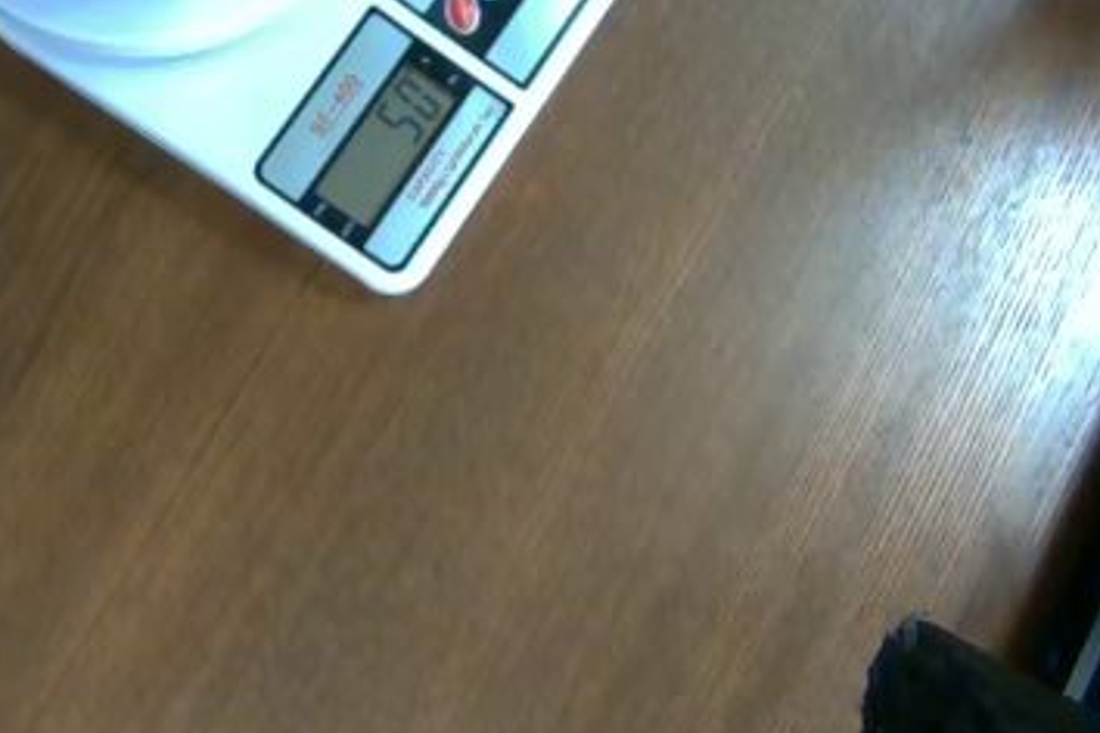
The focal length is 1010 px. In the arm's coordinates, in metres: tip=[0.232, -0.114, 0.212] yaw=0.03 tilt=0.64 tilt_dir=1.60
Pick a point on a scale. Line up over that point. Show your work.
Scale: at (334, 63)
Going straight down, the gripper lands at: (411, 548)
Gap right in the image ≈ -0.026 m
Gap up in the image ≈ 0.150 m
Image right, in the arm's axes = (cos(yaw), sin(yaw)) = (cos(0.03), sin(0.03)) = (1.000, 0.030)
Image up, in the arm's axes = (-sin(yaw), cos(yaw)) = (-0.030, 1.000)
Move = gap right × image right + gap up × image up = -0.026 × (1.000, 0.030) + 0.150 × (-0.030, 1.000) = (-0.030, 0.149) m
Goal = tip + move = (0.232, -0.114) + (-0.030, 0.149) = (0.202, 0.035) m
Length of the move = √((-0.030)² + 0.149²) = 0.152 m
Already lined up (within 0.02 m)? 0.152 ≥ 0.02, so no
